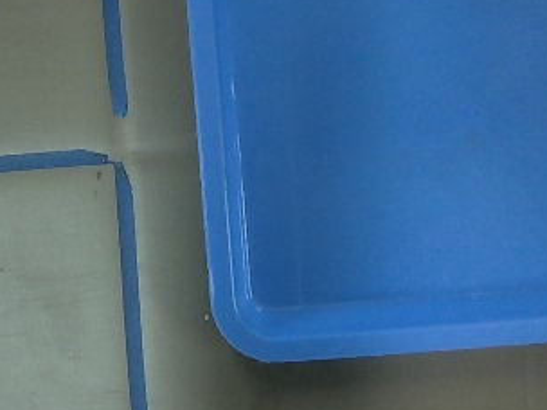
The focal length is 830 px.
Let me check the distance from point (286, 40) to point (394, 83).
A. 2.7 inches
B. 5.2 inches
Answer:
A. 2.7 inches
What depth would a depth sensor at the camera report for point (394, 83)?
A. 19.9 inches
B. 12.2 inches
Answer:
A. 19.9 inches
Give me the depth of point (335, 374).
A. 20.6 inches
B. 41.5 inches
C. 83.8 inches
Answer:
A. 20.6 inches
Estimate, in the real 3D scene, the distance from point (189, 265) to point (335, 374).
A. 2.4 inches
B. 4.4 inches
Answer:
B. 4.4 inches
